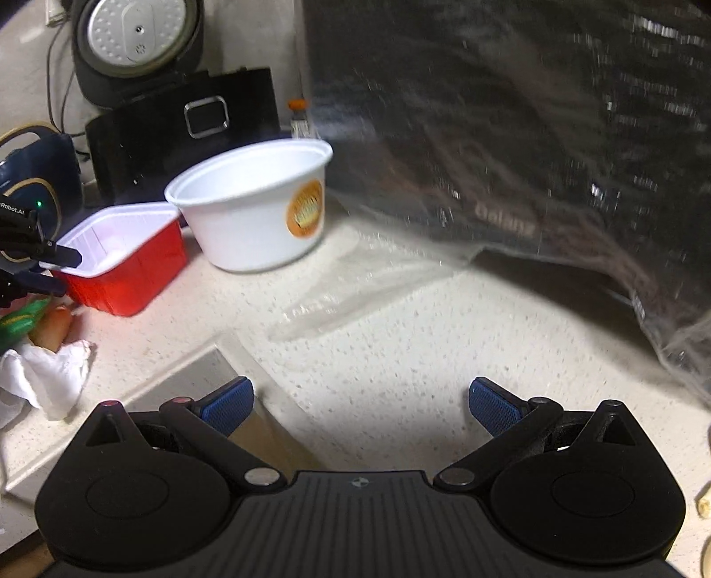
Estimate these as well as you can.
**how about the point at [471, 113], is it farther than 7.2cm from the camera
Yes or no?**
Yes

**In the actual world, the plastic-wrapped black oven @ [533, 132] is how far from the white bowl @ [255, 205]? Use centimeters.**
18cm

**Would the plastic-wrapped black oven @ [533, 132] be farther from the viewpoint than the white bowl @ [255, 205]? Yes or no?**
No

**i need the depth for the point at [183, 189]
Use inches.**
10in

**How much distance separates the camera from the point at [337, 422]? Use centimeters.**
16cm

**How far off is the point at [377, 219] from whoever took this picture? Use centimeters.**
28cm

